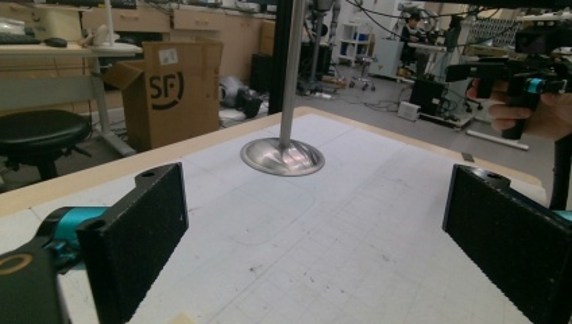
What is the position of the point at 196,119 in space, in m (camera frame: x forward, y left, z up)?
(1.928, 0.592, 0.281)

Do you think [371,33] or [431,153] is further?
[371,33]

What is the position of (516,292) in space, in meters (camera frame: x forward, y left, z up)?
(0.068, -0.054, -0.031)

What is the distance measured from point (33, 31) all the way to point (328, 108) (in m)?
2.49

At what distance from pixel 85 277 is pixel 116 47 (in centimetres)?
143.3

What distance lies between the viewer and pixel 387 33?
4551 millimetres

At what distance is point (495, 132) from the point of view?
9.926 feet

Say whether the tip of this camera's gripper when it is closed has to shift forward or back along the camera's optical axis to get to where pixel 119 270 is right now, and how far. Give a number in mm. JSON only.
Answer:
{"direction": "back", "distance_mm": 55}

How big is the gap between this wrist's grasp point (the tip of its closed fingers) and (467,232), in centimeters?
5.4

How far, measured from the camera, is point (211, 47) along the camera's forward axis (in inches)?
71.42

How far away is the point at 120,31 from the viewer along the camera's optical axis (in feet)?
7.86

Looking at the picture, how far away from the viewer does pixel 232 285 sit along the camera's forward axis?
26.9 centimetres

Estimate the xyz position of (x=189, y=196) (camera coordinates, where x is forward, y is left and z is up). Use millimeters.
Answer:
(387, 128, -45)

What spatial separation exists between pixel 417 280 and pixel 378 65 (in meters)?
5.09

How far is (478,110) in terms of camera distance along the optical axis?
384.0cm

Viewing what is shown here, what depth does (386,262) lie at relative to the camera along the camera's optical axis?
1.039 feet

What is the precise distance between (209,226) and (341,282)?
15.9cm

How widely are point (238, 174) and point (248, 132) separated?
190mm

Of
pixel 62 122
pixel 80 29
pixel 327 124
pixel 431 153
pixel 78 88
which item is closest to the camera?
pixel 431 153

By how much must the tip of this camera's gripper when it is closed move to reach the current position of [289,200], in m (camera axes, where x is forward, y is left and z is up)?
(0.290, 0.005, -0.045)

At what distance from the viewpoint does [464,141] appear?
106.65 inches

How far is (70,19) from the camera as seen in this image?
4.516 ft

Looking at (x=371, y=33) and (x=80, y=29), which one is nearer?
(x=80, y=29)

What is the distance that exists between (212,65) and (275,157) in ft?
5.14

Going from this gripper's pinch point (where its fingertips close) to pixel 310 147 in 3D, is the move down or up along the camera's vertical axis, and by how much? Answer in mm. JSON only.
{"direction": "up", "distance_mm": 34}

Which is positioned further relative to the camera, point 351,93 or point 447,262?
point 351,93

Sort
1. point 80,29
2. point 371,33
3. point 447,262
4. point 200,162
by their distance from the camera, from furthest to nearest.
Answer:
point 371,33
point 80,29
point 200,162
point 447,262
